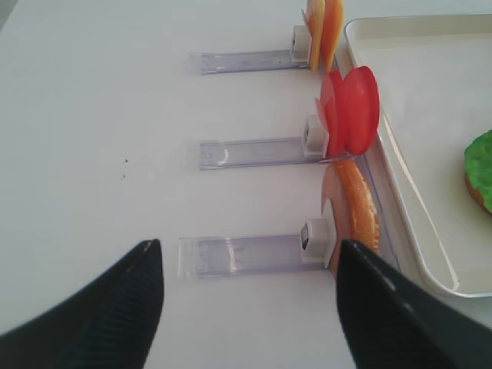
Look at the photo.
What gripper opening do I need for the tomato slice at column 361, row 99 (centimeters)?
3.0
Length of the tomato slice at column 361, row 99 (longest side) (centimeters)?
7.8
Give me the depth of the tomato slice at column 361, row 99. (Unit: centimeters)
32.9
